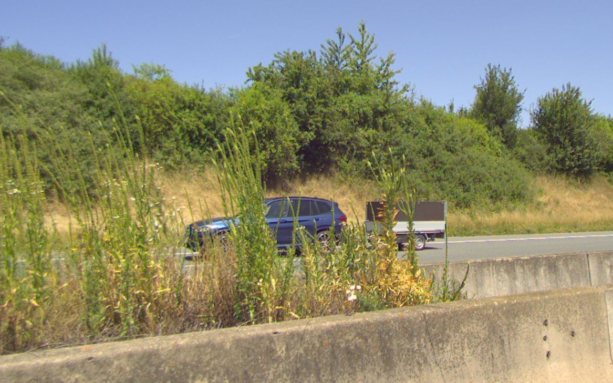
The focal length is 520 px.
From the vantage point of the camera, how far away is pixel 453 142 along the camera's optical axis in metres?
33.0

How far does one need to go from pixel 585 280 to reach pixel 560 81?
131ft

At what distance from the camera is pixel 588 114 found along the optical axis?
3868cm

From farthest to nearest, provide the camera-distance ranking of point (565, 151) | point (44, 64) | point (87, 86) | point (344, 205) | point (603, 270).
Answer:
point (565, 151), point (44, 64), point (87, 86), point (603, 270), point (344, 205)

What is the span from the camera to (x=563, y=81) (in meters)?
40.6

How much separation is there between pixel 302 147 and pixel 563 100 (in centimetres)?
2316

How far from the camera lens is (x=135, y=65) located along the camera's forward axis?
27.7 metres

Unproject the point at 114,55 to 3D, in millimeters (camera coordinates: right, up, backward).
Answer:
(-10798, 7479, -30873)

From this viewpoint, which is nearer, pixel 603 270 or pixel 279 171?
pixel 603 270

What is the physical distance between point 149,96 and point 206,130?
3157 millimetres

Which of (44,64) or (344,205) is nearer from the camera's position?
(344,205)

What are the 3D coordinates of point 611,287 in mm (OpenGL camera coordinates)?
(3861, -1177, -6187)

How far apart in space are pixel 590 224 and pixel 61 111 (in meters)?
28.6

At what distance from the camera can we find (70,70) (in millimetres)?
29704

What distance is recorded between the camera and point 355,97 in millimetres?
31253

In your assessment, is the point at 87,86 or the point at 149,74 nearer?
the point at 87,86

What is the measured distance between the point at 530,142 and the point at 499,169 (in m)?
7.90

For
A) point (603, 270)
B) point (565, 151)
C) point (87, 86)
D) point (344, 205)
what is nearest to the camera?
point (344, 205)

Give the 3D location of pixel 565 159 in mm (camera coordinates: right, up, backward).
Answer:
(20227, 2353, -38427)

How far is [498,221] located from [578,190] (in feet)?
46.4

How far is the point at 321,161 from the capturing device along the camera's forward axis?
30273mm

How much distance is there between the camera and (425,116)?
3407cm

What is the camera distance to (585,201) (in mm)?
35903
